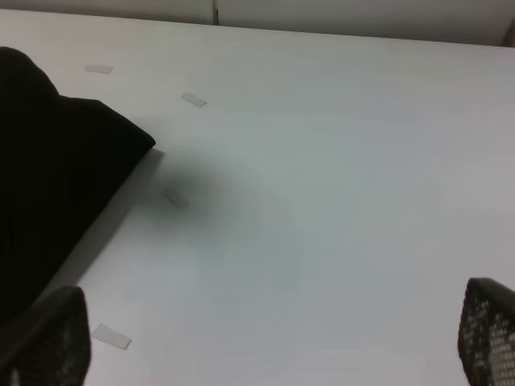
Q: Compute the lateral displacement of the shirt seen at <48, 160> from the center of the fingertips. Report lengths in cm. Digits only. Count right as positive.
A: -16
Q: In the approach direction, what's the distance between the fingertips and the shirt seen at <48, 160>? Report lengths in cm. Digits only.
A: 27
